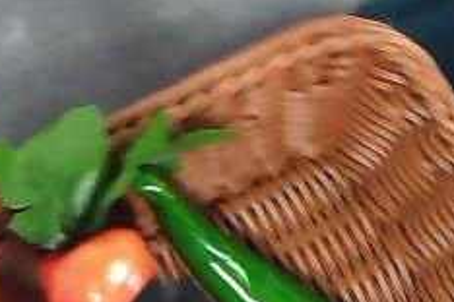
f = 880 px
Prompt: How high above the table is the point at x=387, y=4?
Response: Its height is 0.0 inches.

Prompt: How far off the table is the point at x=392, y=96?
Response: It's 2.1 inches up.

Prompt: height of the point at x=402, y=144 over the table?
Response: Its height is 1.7 inches.

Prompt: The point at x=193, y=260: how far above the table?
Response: Its height is 1.7 inches.

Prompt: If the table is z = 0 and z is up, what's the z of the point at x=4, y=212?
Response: Its height is 2.4 inches.

